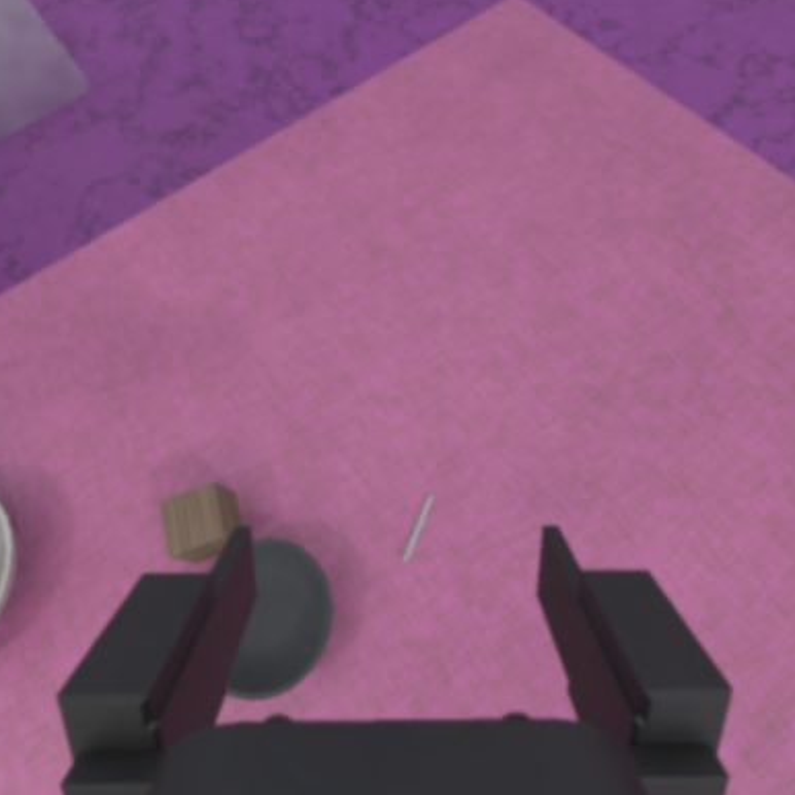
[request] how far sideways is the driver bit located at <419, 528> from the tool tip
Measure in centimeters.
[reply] right: 1.2 centimeters
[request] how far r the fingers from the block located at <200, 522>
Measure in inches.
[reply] 7.5 inches
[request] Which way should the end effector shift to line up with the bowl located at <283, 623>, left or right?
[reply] left
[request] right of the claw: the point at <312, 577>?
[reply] no
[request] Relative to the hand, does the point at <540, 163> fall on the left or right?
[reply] right
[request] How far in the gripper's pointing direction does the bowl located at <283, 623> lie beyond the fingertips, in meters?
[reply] 0.121 meters
